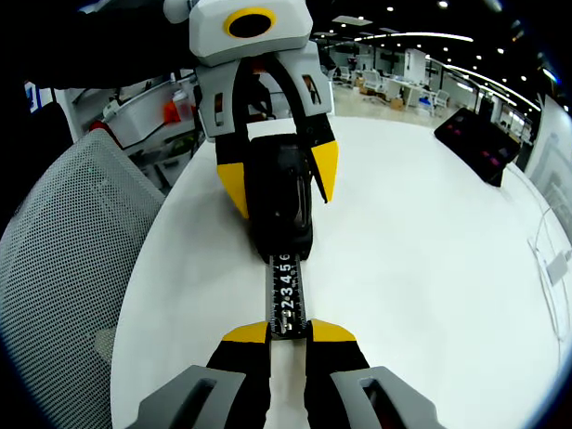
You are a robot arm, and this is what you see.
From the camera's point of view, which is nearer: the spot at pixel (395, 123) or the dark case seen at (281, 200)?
The dark case seen at (281, 200) is nearer the lens.
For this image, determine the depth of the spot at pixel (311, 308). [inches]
Estimated at 5.1 in.
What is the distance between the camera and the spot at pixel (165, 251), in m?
0.179 m, roughly.
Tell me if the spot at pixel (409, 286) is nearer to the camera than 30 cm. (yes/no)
yes
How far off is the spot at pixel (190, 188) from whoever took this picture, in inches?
Maybe 10.2 in.
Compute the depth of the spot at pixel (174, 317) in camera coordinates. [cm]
Estimated at 12.7 cm.
